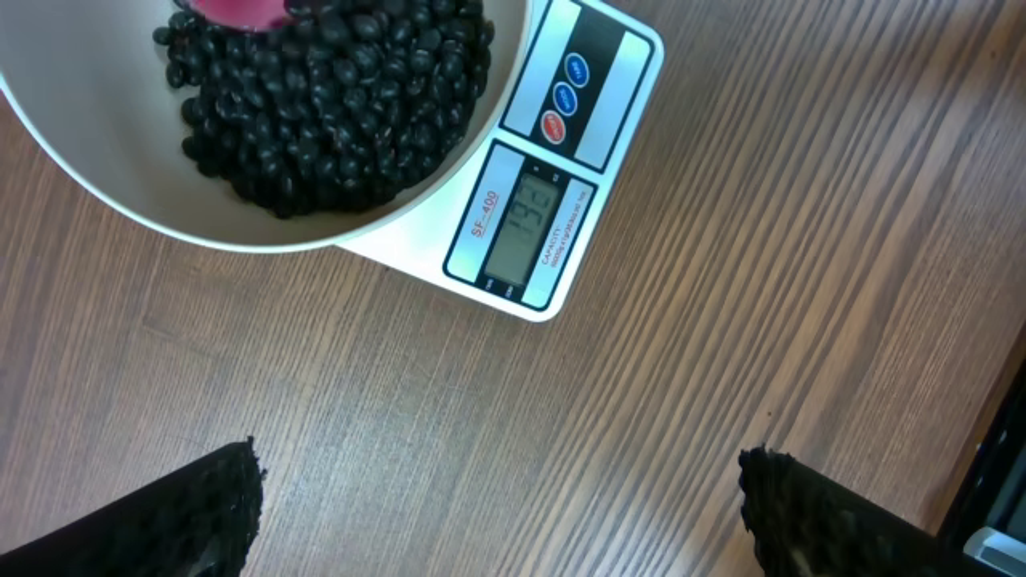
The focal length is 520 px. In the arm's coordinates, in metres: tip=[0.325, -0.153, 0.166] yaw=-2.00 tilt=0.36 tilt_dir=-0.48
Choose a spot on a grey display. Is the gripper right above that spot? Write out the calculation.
Grey display: at (529, 217)
Going straight down, the gripper lands at: (505, 323)
Gap right in the picture: about 0.010 m
Gap up in the picture: about 0.054 m
Picture right, in the arm's axes = (cos(yaw), sin(yaw)) = (cos(-2.00), sin(-2.00)) = (-0.416, -0.909)
Picture up, in the arm's axes = (-sin(yaw), cos(yaw)) = (0.909, -0.416)
Move = gap right * picture right + gap up * picture up = 0.010 * (-0.416, -0.909) + 0.054 * (0.909, -0.416) = (0.045, -0.032) m
Goal = tip + move = (0.325, -0.153) + (0.045, -0.032) = (0.370, -0.185) m
Distance to move = sqrt(0.045^2 + (-0.032)^2) = 0.055 m
Lined up (within 0.02 m)? 0.055 >= 0.02, so no
